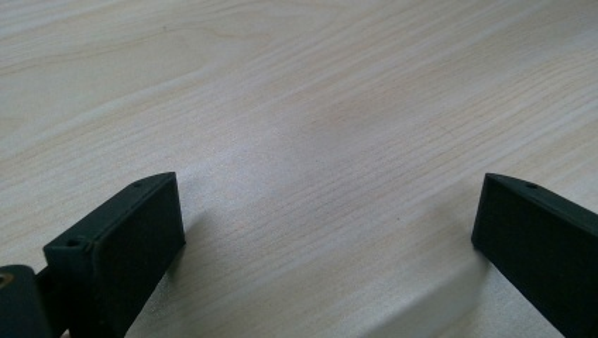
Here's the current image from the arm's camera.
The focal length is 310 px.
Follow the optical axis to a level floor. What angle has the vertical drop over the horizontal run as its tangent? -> 65 deg
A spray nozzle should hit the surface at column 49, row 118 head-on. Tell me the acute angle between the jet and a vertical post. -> 0 deg
